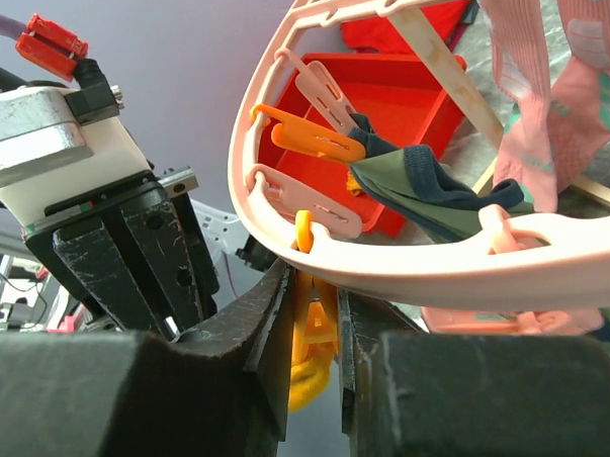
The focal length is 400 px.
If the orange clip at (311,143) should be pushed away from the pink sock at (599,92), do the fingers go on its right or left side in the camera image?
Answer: Right.
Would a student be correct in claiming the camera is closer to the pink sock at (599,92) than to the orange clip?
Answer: No.
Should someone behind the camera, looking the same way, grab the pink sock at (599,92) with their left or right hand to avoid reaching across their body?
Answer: Right.
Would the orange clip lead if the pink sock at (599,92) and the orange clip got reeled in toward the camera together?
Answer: Yes.
